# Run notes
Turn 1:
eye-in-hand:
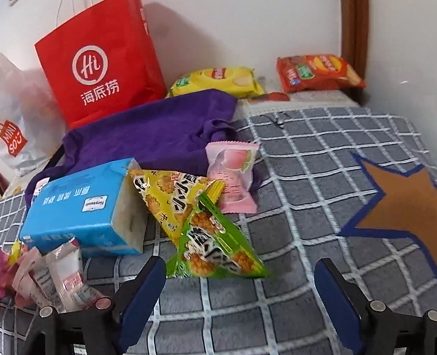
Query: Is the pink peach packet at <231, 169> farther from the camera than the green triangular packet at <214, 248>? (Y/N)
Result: Y
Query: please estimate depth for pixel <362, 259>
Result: roughly 14.0 centimeters
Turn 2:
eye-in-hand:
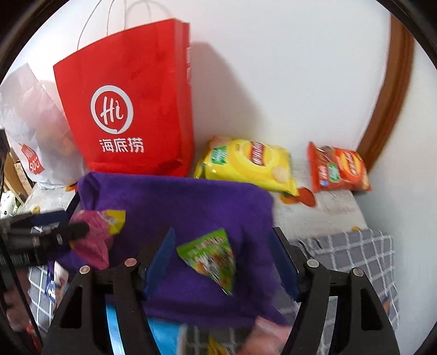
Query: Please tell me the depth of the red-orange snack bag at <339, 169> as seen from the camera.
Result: roughly 31.2 centimeters
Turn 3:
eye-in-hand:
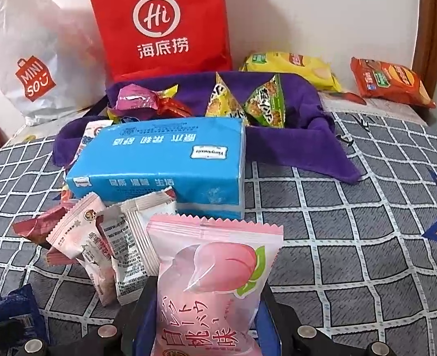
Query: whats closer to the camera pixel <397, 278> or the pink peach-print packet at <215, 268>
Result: the pink peach-print packet at <215, 268>
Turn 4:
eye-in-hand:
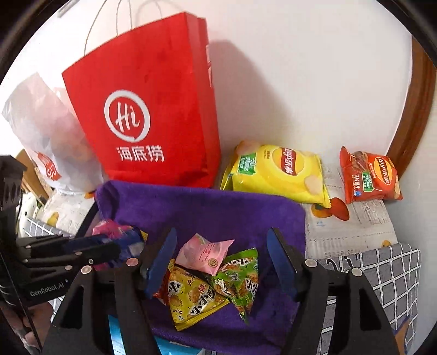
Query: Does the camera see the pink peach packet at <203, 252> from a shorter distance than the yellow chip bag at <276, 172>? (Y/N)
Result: Y
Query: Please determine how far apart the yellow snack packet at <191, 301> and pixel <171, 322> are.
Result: roughly 5.3 centimeters
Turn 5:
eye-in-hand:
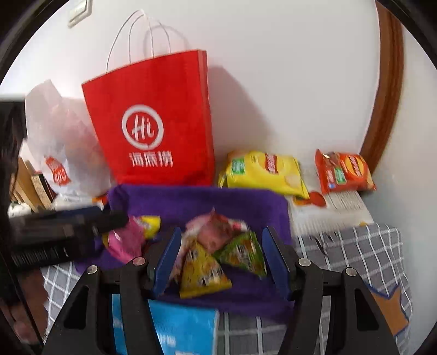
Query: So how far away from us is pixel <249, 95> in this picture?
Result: roughly 32.0 centimeters
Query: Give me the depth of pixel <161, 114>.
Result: roughly 23.8 centimeters
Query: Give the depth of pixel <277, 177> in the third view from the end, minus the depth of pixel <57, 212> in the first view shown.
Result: 7.7 centimeters
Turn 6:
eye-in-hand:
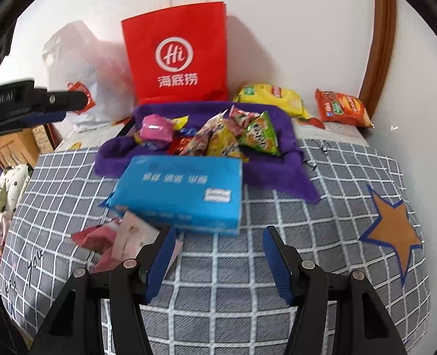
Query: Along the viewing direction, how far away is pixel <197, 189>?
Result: roughly 19.4 centimeters
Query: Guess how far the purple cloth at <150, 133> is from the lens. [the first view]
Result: roughly 35.6 centimeters
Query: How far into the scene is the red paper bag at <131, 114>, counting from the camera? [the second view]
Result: roughly 20.2 centimeters
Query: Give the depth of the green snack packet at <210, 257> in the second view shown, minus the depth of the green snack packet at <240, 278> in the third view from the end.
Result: 2.4 centimeters
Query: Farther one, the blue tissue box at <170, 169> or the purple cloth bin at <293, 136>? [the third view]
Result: the purple cloth bin
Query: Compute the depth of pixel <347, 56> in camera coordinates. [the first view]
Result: roughly 43.0 centimeters
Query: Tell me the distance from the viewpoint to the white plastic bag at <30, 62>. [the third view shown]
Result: roughly 36.0 centimeters
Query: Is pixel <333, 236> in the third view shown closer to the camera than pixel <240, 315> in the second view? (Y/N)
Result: N
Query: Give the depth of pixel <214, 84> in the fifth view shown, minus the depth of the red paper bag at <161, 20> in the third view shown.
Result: -6.8 centimeters
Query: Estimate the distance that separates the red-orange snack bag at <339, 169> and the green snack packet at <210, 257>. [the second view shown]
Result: roughly 33.0 centimeters
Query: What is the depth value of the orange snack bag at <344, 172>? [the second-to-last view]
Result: roughly 33.5 centimeters
